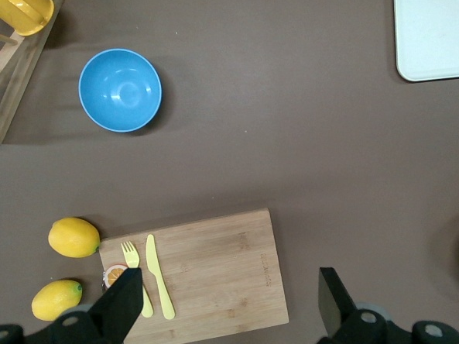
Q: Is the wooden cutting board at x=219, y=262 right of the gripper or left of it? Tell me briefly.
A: Left.
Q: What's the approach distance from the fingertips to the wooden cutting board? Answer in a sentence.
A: That'd be 15.5 inches.
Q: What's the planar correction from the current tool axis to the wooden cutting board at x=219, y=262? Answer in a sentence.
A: Shift 1.9 inches left and 6.5 inches down.
